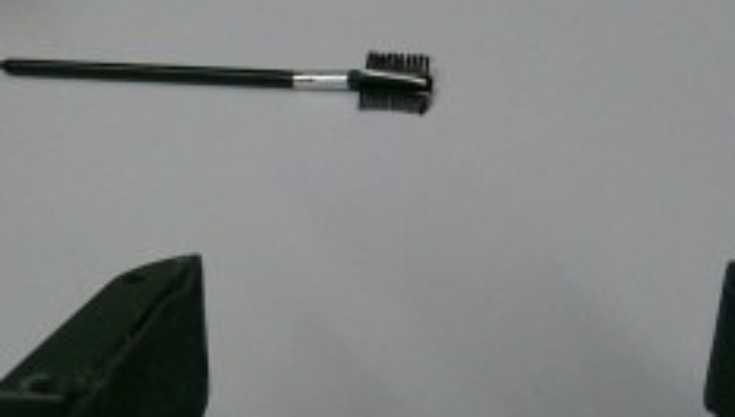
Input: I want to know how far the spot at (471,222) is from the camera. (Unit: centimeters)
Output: 20.7 centimeters.
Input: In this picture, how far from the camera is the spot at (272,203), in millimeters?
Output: 218 millimeters.
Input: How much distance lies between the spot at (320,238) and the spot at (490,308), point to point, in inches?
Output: 2.2 inches.
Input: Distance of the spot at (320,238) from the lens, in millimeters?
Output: 207 millimeters.
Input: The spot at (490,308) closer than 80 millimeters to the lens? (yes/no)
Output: No.
